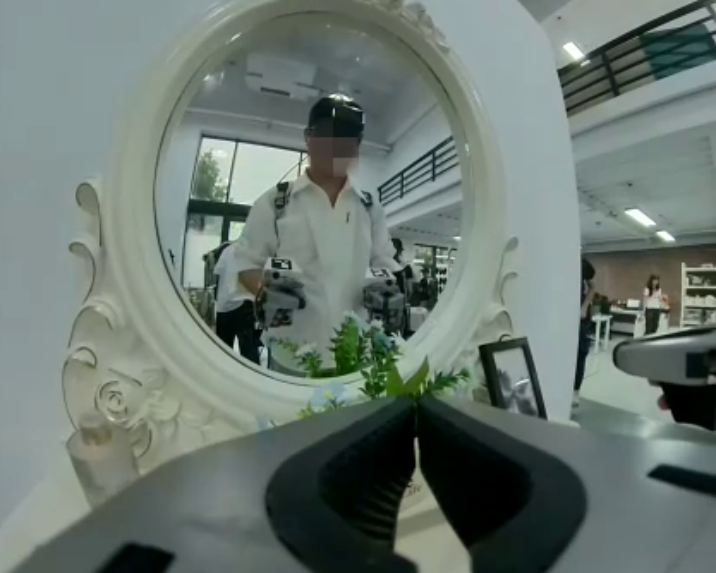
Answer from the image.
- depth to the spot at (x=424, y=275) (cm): 39.7
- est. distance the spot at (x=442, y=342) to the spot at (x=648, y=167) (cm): 409.1
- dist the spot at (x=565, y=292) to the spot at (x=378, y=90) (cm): 62.8
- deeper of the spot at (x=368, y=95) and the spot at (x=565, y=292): spot at (x=565, y=292)
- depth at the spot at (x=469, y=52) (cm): 38.4
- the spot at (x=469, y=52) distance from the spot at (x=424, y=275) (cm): 48.9
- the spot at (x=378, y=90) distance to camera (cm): 36.4
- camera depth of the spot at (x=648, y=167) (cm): 180.4
